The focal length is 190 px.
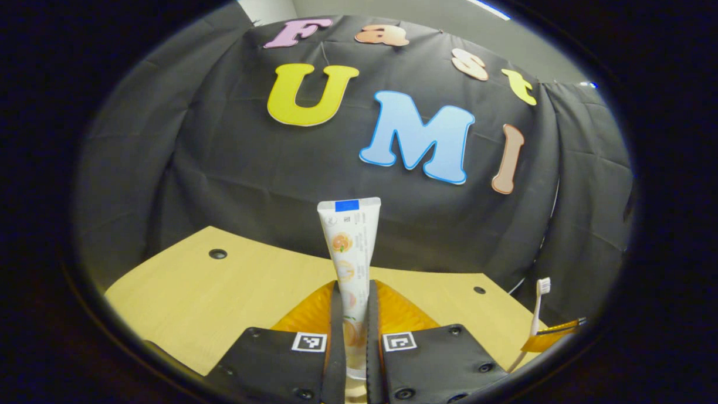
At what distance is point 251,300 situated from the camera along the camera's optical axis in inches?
12.22

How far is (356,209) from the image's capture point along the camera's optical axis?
0.097 metres

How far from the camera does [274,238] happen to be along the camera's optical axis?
1.953 feet

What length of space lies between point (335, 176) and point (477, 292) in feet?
2.243

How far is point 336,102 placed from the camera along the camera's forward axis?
0.522 meters

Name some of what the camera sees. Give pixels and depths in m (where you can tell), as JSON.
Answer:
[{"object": "white toothpaste tube", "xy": [351, 264], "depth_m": 0.101}, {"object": "toothbrush", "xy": [537, 316]}]

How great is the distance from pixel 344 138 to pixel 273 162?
247mm

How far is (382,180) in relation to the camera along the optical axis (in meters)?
0.581

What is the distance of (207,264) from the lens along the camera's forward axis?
358 mm

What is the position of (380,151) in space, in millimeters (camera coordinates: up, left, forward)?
(178, -67, 561)

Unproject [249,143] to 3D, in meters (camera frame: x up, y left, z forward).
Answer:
(0.229, 0.370, 0.532)

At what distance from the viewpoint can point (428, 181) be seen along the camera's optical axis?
0.586 meters

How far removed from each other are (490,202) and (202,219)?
1140mm

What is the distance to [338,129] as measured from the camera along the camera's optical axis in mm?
545

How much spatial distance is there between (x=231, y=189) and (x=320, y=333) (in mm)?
666
